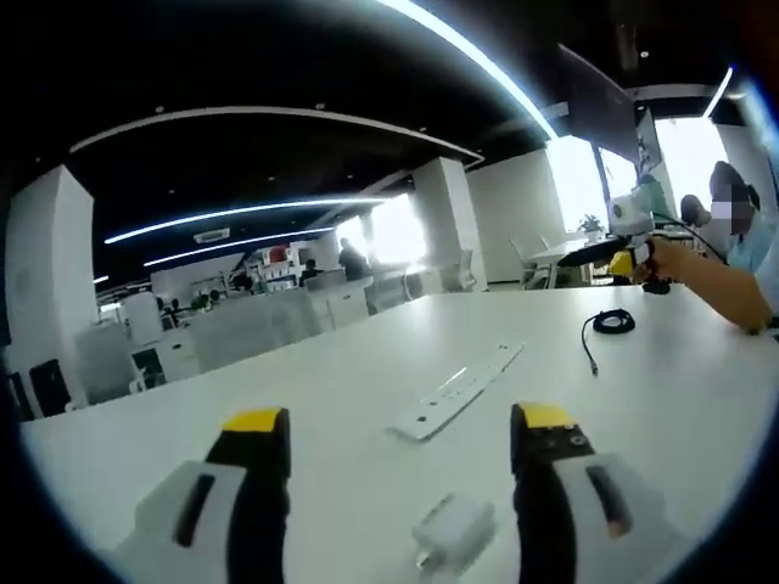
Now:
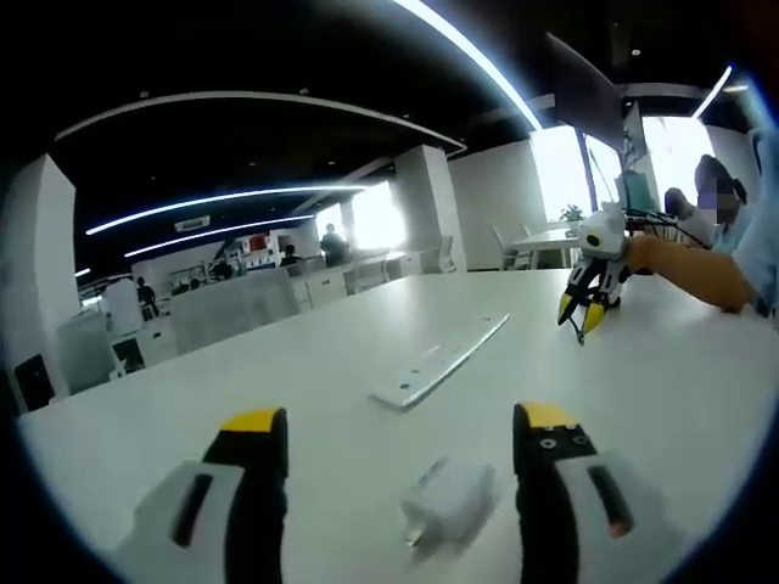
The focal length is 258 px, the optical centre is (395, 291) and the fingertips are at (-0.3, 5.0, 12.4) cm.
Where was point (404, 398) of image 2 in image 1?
[421, 431]
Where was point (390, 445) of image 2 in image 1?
[405, 478]
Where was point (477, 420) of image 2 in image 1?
[487, 455]
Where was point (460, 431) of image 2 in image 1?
[470, 465]
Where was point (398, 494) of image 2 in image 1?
[409, 524]
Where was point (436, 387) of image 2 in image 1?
[452, 420]
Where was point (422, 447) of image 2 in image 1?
[434, 481]
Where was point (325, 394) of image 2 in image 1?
[345, 424]
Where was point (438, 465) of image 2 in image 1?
[446, 501]
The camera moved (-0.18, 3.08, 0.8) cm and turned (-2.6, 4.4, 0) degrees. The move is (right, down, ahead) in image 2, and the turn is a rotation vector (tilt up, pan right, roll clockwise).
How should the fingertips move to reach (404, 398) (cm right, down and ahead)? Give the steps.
Match in image 1: (421, 431)
Lens distortion: too large to triangulate
Depth by eye ≈ 24.8 cm
Right of the camera ≈ 1.0 cm
Down from the camera ≈ 11.0 cm
From the fingertips = (right, down, depth) - fingertips = (1.0, 11.0, 24.8) - (-0.3, 5.0, 12.4) = (1.3, 6.0, 12.4) cm
Between the fingers? no
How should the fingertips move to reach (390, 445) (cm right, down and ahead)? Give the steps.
Match in image 1: (405, 478)
Lens distortion: too large to triangulate
Depth by eye ≈ 18.8 cm
Right of the camera ≈ -0.4 cm
Down from the camera ≈ 13.0 cm
From the fingertips = (right, down, depth) - fingertips = (-0.4, 13.0, 18.8) - (-0.3, 5.0, 12.4) = (-0.1, 8.0, 6.4) cm
Between the fingers? no
